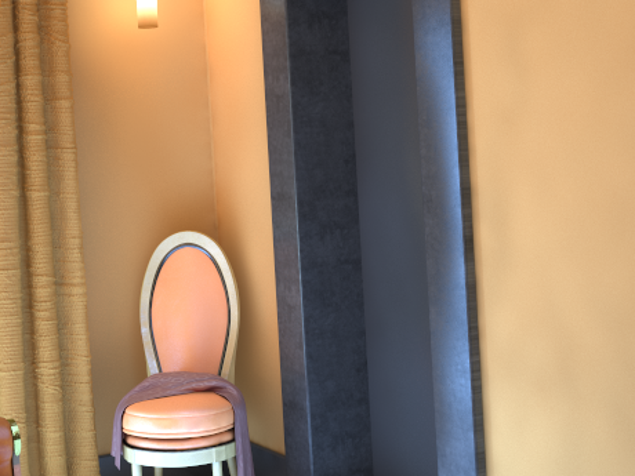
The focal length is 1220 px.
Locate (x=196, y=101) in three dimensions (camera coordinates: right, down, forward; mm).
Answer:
(-549, -621, 5516)

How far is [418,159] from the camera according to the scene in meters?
4.63

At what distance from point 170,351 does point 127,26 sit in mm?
1434

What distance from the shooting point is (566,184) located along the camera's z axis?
3.59m

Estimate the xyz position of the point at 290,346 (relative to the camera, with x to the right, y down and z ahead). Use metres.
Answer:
(-0.11, 0.44, 5.02)

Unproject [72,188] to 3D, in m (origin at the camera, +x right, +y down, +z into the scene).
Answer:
(-1.02, -0.21, 5.02)

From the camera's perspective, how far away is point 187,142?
5503 mm

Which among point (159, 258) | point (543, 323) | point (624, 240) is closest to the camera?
point (624, 240)

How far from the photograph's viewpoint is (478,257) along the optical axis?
3.97m

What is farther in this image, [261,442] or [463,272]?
[261,442]

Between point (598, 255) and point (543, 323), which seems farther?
point (543, 323)

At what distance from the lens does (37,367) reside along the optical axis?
4995 mm

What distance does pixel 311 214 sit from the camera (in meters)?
4.91

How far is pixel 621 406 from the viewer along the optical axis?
349 cm

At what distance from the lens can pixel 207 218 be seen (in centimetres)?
557

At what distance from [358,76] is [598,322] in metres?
1.77

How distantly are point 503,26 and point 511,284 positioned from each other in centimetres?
80

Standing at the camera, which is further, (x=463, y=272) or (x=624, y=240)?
(x=463, y=272)

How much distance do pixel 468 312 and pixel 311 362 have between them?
3.64 ft

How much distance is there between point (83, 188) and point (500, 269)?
2121mm

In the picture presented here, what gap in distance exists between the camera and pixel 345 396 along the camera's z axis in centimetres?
502

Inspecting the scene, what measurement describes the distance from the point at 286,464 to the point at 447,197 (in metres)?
1.64

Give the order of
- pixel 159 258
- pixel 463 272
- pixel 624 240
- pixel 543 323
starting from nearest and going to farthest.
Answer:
pixel 624 240 → pixel 543 323 → pixel 463 272 → pixel 159 258
